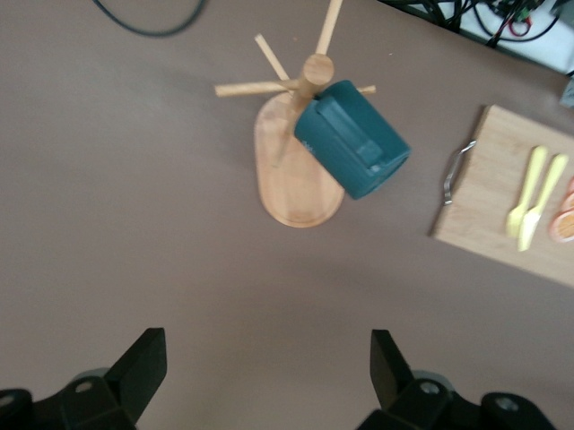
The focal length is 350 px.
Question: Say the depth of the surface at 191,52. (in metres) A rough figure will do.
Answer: 0.54 metres.

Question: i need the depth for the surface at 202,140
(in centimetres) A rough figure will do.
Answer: 56 centimetres.

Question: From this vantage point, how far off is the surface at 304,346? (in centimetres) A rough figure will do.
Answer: 63 centimetres.

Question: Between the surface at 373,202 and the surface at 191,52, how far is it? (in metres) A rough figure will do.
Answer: 0.38 metres.

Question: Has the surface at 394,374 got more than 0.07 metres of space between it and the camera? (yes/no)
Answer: Yes.

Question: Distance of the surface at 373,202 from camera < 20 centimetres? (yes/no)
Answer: No.

